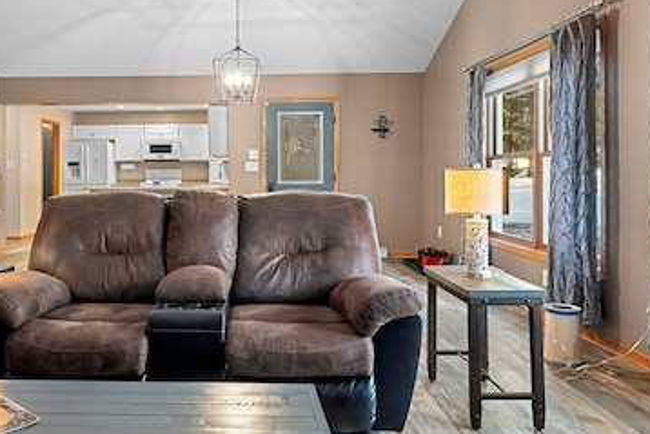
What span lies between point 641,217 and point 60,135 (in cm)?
823

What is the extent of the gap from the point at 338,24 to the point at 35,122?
15.9 feet

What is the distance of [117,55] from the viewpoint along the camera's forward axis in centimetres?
655

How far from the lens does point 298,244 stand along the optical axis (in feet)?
9.74

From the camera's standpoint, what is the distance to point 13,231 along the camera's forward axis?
316 inches

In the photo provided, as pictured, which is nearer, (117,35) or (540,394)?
(540,394)

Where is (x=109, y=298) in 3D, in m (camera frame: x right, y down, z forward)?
(-1.04, 0.40, 2.79)

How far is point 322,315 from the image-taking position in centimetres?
267

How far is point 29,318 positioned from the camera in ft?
7.70

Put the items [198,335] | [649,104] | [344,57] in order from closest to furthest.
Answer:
1. [198,335]
2. [649,104]
3. [344,57]

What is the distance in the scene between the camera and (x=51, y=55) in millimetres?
6439

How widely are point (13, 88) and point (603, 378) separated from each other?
21.9ft

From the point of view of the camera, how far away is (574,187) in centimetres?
395

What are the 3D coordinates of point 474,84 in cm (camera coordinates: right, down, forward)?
(135, -124, 574)

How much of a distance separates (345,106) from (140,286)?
4968 millimetres

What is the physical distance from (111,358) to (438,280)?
1541 millimetres

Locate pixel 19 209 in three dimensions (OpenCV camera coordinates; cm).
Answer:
(-438, -9, 801)

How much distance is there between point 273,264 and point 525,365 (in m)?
1.54

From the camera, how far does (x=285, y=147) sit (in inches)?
289

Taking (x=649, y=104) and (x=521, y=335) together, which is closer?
(x=649, y=104)

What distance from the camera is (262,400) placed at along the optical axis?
169cm

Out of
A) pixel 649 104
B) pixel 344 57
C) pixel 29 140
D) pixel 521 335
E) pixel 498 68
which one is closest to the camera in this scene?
pixel 649 104
